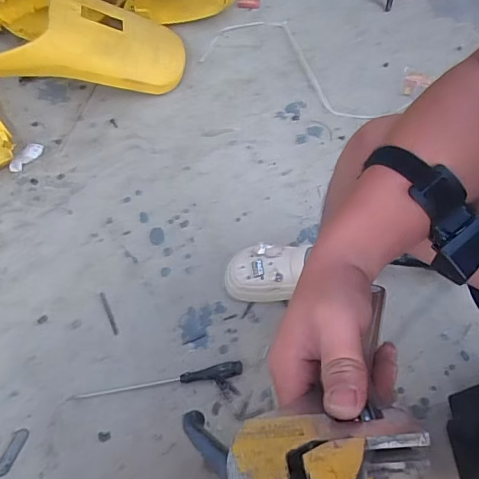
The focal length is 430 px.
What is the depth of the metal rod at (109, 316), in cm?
86.0
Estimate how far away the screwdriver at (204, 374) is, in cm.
78.1
